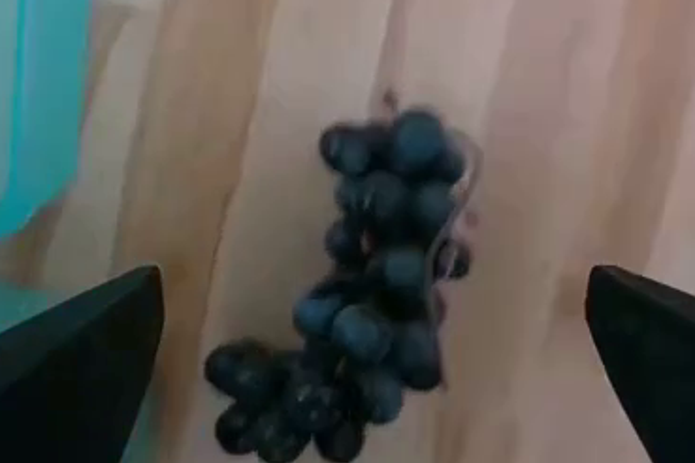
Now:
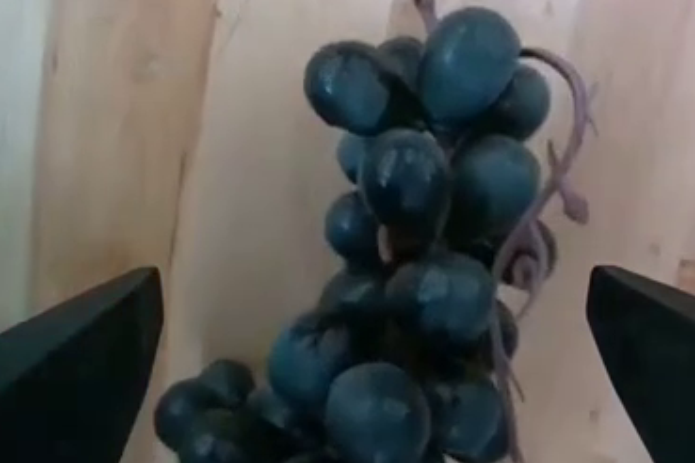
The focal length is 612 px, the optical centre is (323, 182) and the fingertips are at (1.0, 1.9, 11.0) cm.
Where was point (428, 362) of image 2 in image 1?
[391, 309]
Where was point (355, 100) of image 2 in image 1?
[350, 157]
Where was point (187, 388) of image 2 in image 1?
[228, 348]
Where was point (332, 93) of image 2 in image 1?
[335, 151]
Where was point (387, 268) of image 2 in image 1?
[364, 260]
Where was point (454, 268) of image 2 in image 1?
[406, 251]
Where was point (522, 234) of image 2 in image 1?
[445, 231]
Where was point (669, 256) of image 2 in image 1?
[554, 274]
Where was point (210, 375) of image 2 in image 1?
[241, 342]
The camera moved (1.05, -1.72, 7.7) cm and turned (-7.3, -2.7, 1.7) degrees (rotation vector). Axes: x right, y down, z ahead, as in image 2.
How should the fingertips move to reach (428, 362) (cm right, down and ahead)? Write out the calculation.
In image 1: (391, 309)
Lens distortion: small
With the camera's turn undone = (391, 309) rotated by (7.3, 2.7, -1.7) degrees = (421, 227)
Shift in y = 227 - 362 = -135 px
Pixels from centre = 227 - 182 = 45 px
Depth = (focal length * move down - pixels from centre * move ahead) / shift = (612 * (-1.72) - 45 * 7.7) / (-135) = (-1052.64 - 346.5) / (-135) = -1399.14 / (-135) = 10.4 cm
Right of the camera = (x - centre x) * depth / focal length = (428 - 323) * 10.4 / 612 = 1.8 cm
Down from the camera = (y - centre y) * depth / focal length = (362 - 182) * 10.4 / 612 = 3.1 cm
Offset = (right, down, depth) - fingertips = (1.8, 3.1, 10.4) - (1.0, 1.9, 11.0) = (0.8, 1.2, -0.6) cm
Between the fingers? yes
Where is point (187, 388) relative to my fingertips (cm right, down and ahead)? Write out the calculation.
In image 1: (228, 348)
Lens distortion: small
With the camera's turn undone = (228, 348) rotated by (7.3, 2.7, -1.7) degrees = (263, 268)
Shift in y = 268 - 388 = -120 px
Pixels from centre = 268 - 182 = 86 px
Depth = (focal length * move down - pixels from centre * move ahead) / shift = (612 * (-1.72) - 86 * 7.7) / (-120) = (-1052.64 - 662.2) / (-120) = -1714.84 / (-120) = 14.3 cm
Right of the camera = (x - centre x) * depth / focal length = (187 - 323) * 14.3 / 612 = -3.2 cm
Down from the camera = (y - centre y) * depth / focal length = (388 - 182) * 14.3 / 612 = 4.8 cm
Offset = (right, down, depth) - fingertips = (-3.2, 4.8, 14.3) - (1.0, 1.9, 11.0) = (-4.2, 2.9, 3.3) cm
Between the fingers? no
